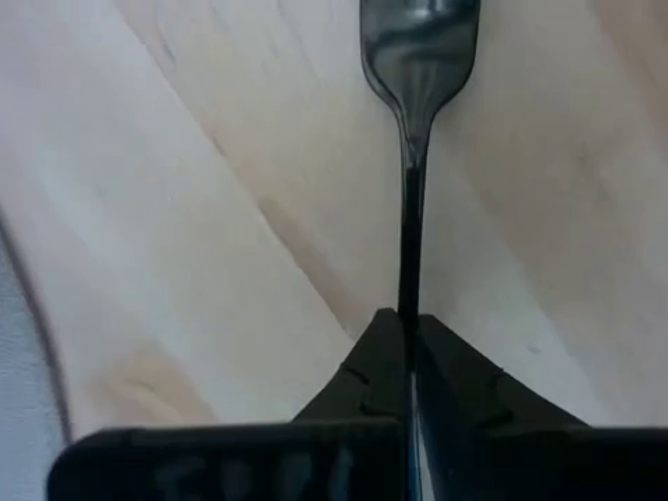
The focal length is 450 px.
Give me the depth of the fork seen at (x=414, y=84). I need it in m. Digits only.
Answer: 0.100
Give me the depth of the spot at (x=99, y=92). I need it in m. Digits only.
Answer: 0.111
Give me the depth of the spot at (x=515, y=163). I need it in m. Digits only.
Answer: 0.107
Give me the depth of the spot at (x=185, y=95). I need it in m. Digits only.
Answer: 0.110
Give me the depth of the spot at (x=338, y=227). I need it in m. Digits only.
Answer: 0.114
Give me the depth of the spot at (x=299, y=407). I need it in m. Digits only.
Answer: 0.125
